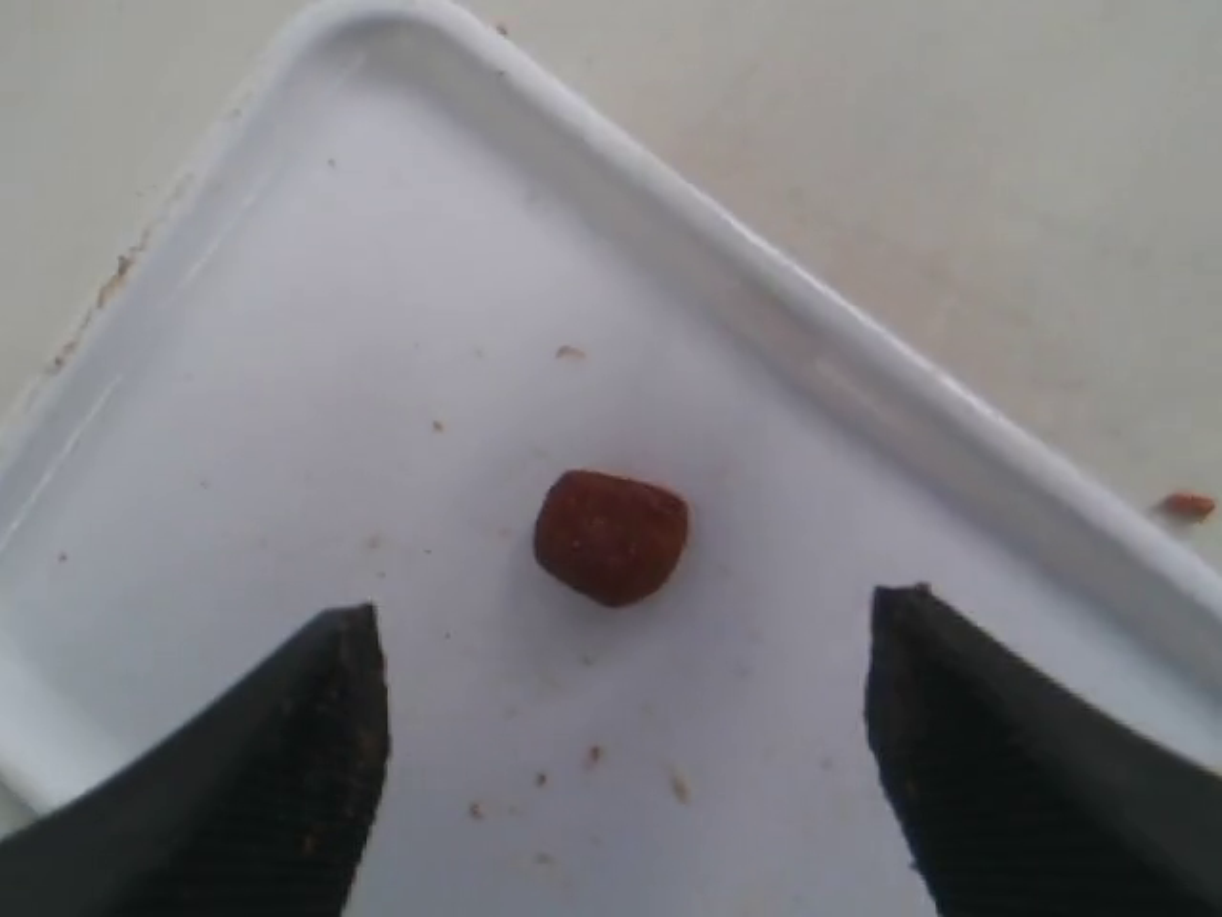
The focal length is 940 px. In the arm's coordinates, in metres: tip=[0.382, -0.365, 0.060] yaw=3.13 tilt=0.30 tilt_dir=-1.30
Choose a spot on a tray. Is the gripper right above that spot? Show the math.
Tray: pixel (422, 291)
Going straight down, the gripper lands at: (643, 562)
Error right in the picture ≈ -0.049 m
Error up in the picture ≈ 0.052 m
Picture right, in the arm's axes = (cos(yaw), sin(yaw)) = (cos(3.13), sin(3.13)) = (-1.000, 0.012)
Picture up, in the arm's axes = (-sin(yaw), cos(yaw)) = (-0.012, -1.000)
Move = error right × picture right + error up × picture up = -0.049 × (-1.000, 0.012) + 0.052 × (-0.012, -1.000) = (0.048, -0.053) m
New position = tip + move = (0.382, -0.365) + (0.048, -0.053) = (0.430, -0.418) m
Distance to move = √(0.048² + (-0.053)²) = 0.072 m
Lined up (within 0.02 m)? 0.072 ≥ 0.02, so no
